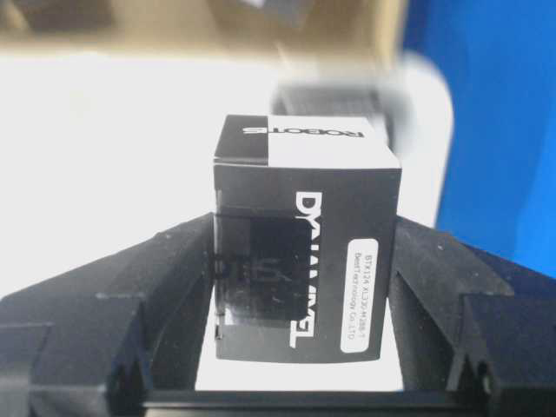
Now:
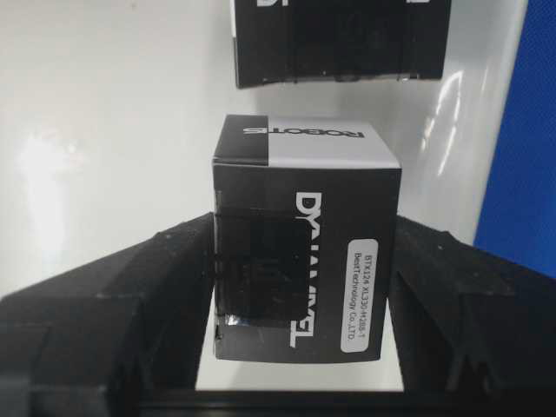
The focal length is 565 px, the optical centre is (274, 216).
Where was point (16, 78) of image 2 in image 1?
[134, 189]
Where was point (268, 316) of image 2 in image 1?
moved
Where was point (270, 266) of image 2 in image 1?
moved
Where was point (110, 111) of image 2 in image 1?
[191, 206]
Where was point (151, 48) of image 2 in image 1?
hidden
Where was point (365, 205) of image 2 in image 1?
moved
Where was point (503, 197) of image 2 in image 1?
hidden
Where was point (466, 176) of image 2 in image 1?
hidden
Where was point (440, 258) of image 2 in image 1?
on the gripper
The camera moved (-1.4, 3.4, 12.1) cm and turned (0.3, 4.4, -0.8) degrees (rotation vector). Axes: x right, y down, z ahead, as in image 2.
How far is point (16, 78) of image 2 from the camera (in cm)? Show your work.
Match in image 1: (134, 189)
Lens distortion: small
Corrected for the turn = (134, 189) rotated by (-0.3, -4.4, 0.8) degrees = (87, 189)
Shift in y = 189 - 78 = 111 px
Pixels from centre = 189 - 216 = -27 px
Depth = (focal length * move down - pixels from centre * move ahead) / shift = (565 * 3.4 - (-27) * 12.1) / 111 = (1921 - (-326.7)) / 111 = 2247.7 / 111 = 20.2 cm
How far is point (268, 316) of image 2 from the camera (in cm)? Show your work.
Match in image 1: it moved, so can't triangulate
Depth by eye ~ 15.0 cm
